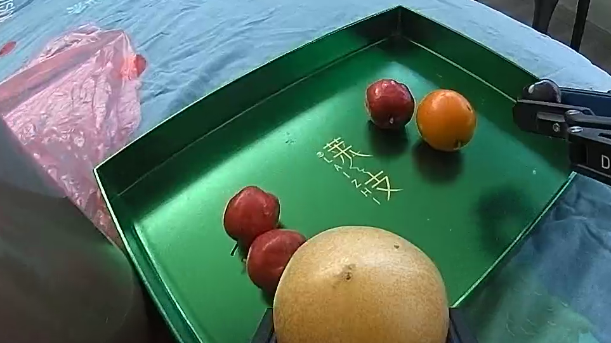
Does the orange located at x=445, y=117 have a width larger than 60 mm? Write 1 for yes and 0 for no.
0
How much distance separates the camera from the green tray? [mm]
272 mm
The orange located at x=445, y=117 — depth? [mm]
235 mm
